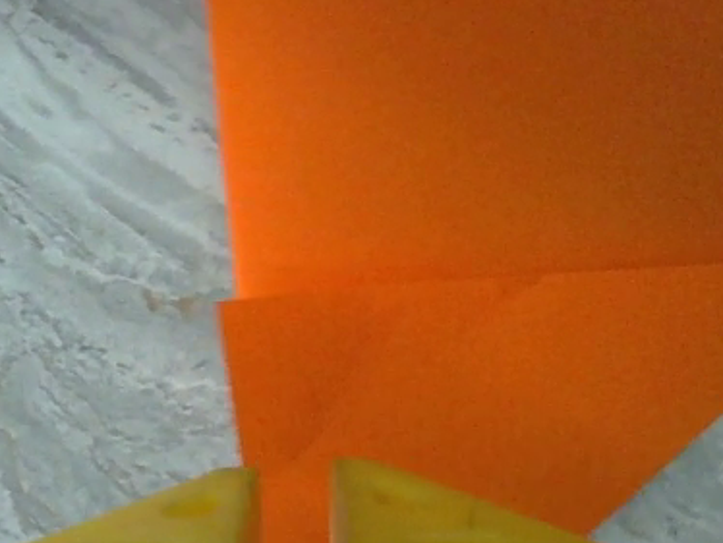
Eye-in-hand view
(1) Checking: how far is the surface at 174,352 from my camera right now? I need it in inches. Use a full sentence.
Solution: In camera coordinates, the surface at 174,352 has a depth of 5.8 in.
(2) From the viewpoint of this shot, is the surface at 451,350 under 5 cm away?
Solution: nope
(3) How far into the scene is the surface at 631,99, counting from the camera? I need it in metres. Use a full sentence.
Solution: The surface at 631,99 appears at a camera distance of 0.116 m.
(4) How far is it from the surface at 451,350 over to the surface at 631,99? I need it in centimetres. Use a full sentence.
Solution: The surface at 451,350 and the surface at 631,99 sit about 4.8 cm from each other.
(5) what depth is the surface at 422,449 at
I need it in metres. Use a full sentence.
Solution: The range from the camera to the surface at 422,449 is 0.130 m.
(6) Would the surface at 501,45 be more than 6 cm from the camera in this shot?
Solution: yep
